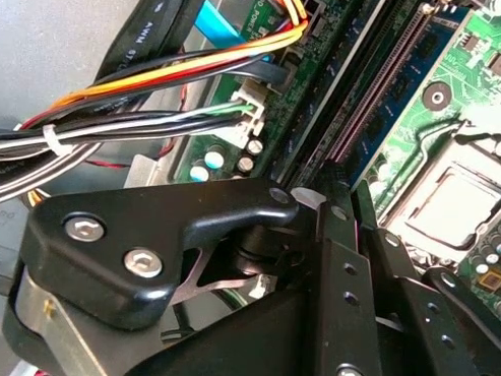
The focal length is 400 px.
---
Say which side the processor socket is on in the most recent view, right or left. Right.
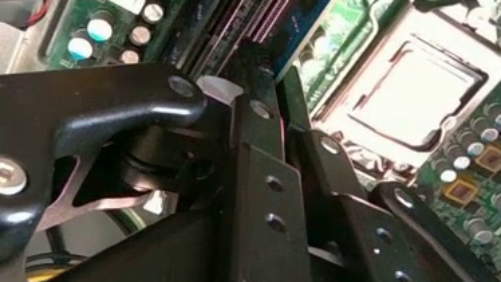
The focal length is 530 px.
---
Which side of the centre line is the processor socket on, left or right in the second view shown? Right.
